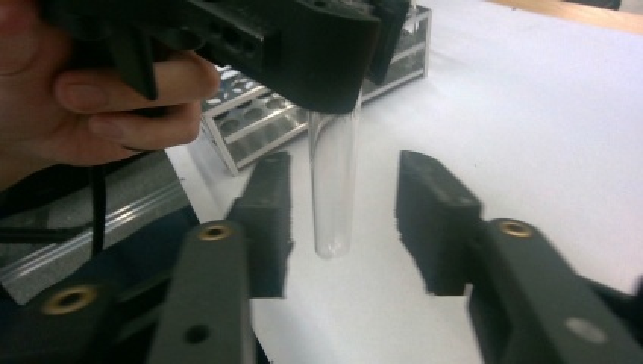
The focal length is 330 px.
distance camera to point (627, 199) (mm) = 228
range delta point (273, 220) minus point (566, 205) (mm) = -157
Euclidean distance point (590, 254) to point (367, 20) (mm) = 228
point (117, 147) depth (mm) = 172
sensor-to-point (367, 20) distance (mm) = 63
